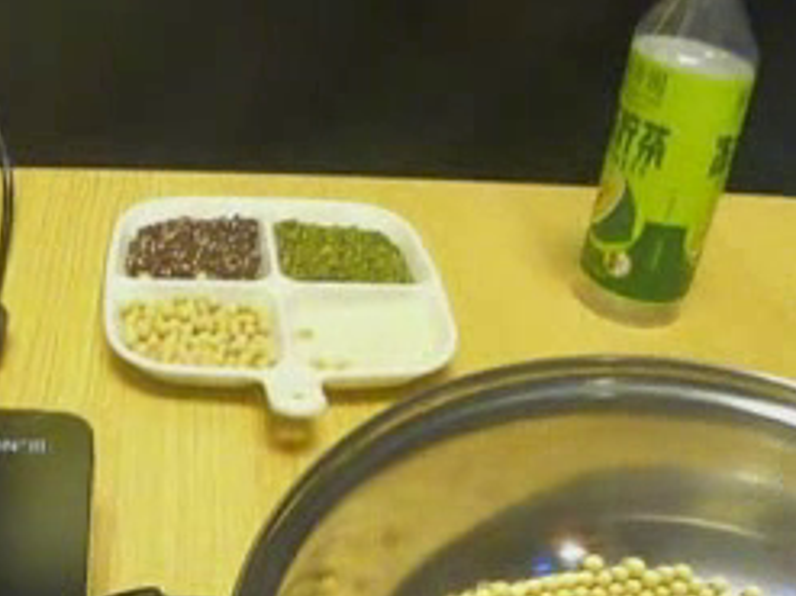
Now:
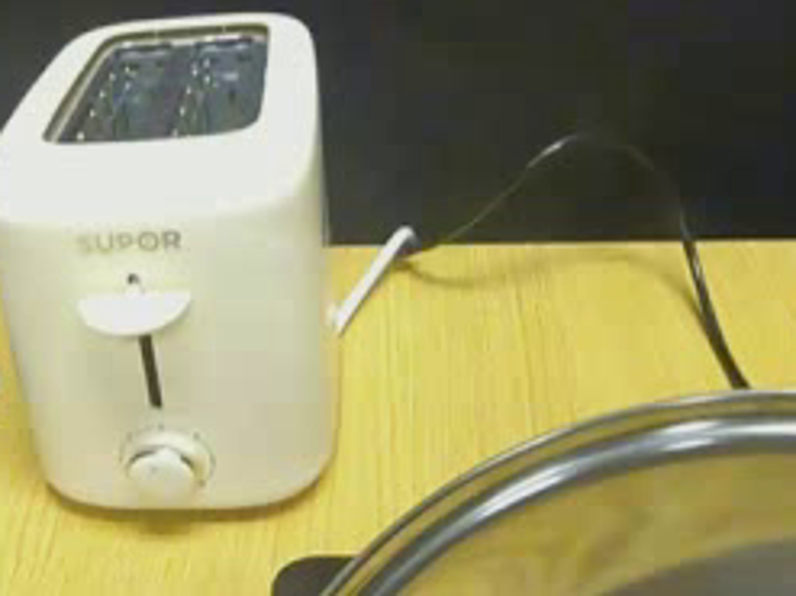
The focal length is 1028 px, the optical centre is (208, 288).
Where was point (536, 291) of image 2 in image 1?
out of view
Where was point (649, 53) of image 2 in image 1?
out of view
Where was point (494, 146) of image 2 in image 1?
out of view
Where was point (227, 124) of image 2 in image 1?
out of view
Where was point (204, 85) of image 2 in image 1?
out of view
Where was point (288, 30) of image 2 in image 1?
out of view
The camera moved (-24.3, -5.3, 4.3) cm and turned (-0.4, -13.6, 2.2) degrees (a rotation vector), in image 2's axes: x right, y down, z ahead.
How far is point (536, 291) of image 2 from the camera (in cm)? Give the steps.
Same point in image 1: out of view, so can't triangulate
Estimated depth: about 54.8 cm
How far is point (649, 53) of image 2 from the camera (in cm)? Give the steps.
Same point in image 1: out of view, so can't triangulate
Estimated depth: about 57.9 cm
